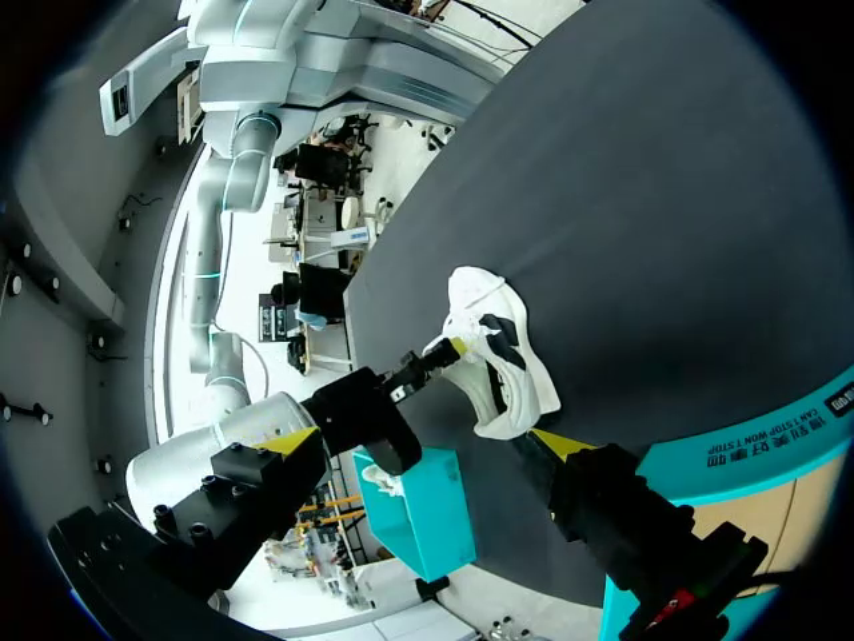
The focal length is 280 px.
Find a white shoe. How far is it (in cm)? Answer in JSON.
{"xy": [487, 319], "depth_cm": 40.0}
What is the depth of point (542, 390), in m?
0.37
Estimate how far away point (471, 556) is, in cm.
49.2
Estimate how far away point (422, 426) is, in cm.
68.9
